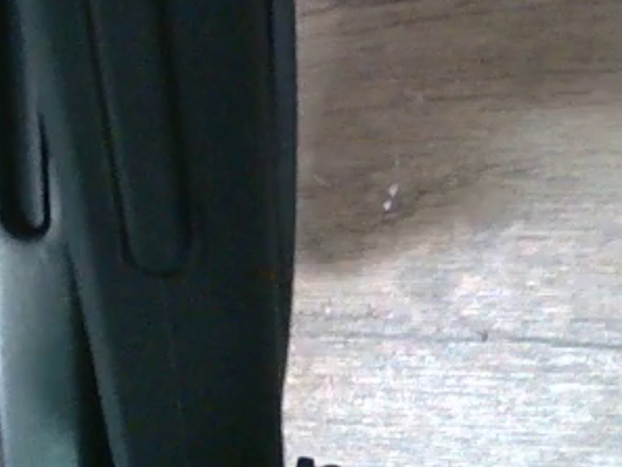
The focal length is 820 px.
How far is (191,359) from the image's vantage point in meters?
0.049

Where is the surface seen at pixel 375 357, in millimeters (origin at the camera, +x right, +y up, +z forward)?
(13, -25, 166)

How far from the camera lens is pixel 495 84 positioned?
0.460 ft

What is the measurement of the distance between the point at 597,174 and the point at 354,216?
44 mm

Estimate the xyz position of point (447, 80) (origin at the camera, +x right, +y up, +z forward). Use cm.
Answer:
(2.3, 2.6, 14.3)

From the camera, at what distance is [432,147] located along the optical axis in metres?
0.148

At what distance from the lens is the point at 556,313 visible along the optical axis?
149 millimetres

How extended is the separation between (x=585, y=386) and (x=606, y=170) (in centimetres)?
4.0

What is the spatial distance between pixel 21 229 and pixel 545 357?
12.0 centimetres

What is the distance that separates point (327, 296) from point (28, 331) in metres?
0.114

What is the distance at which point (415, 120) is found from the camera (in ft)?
0.483

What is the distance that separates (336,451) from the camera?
0.177m

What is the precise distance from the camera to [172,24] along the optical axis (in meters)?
0.040

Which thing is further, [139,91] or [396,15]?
[396,15]

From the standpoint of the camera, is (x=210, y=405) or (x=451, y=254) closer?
(x=210, y=405)

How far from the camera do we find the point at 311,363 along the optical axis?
17.2cm

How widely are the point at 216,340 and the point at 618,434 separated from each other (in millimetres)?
123

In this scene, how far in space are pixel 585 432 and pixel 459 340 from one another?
0.091ft

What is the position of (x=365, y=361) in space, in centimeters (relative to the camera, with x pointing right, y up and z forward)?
(1.1, -2.6, 16.7)

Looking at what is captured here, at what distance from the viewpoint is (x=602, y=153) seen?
0.137 metres
